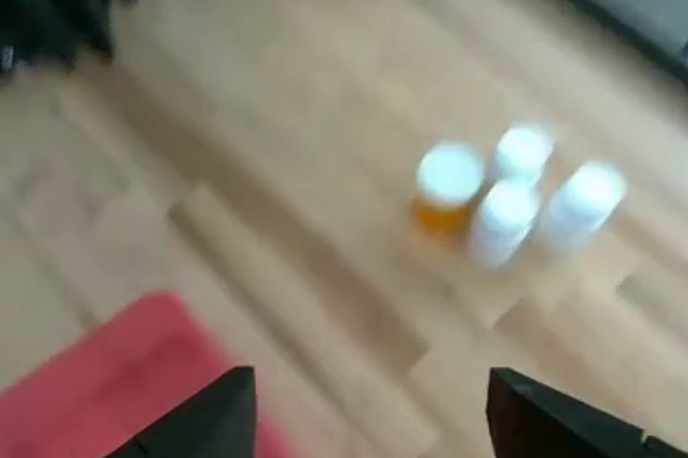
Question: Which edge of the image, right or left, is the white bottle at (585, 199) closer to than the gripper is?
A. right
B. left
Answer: A.

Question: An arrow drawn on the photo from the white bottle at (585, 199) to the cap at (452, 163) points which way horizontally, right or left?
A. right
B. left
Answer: B.

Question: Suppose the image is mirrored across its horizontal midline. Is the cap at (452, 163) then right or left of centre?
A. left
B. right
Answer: B.

